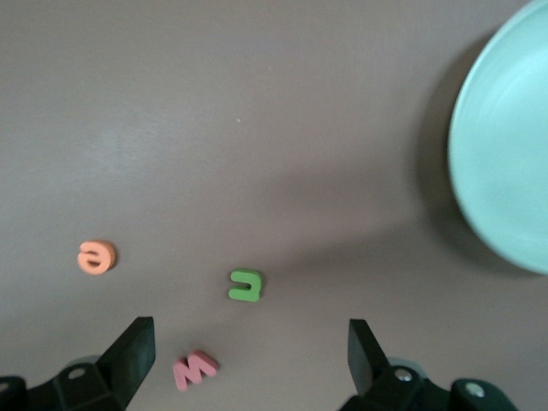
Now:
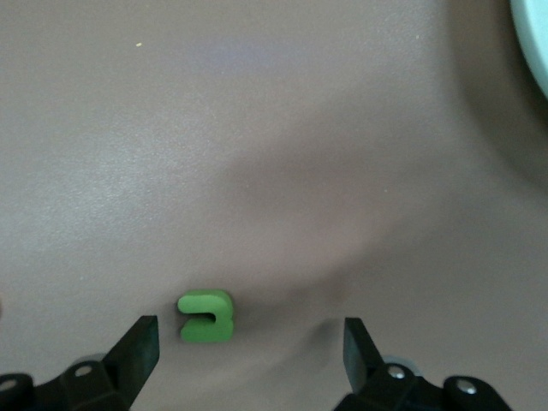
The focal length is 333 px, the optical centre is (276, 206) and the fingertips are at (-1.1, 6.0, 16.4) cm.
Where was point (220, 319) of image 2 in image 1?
[253, 288]
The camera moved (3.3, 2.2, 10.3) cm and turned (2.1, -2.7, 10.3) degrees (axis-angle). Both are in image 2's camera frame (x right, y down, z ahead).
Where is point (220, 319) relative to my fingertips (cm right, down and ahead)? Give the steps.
Match in image 1: (253, 288)
Lens distortion: small
Without the rotation = (253, 288) rotated by (-2.1, 2.7, -10.3) degrees = (285, 302)
Shift in x = 285 - 220 = 65 px
Pixels from centre = 285 - 276 = 9 px
Depth = (focal length * move right - pixels from centre * move ahead) / shift = (333 * 3.3 - 9 * 10.3) / 65 = (1098.9 - 92.7) / 65 = 1006.2 / 65 = 15.5 cm
Right of the camera = (x - centre x) * depth / focal length = (220 - 276) * 15.5 / 333 = -2.6 cm
Down from the camera = (y - centre y) * depth / focal length = (319 - 206) * 15.5 / 333 = 5.3 cm
From the fingertips = (right, down, depth) - fingertips = (-2.6, 5.3, 15.5) - (-1.1, 6.0, 16.4) = (-1.5, -0.7, -0.9) cm
If I closed now, would that point be between the fingertips? yes
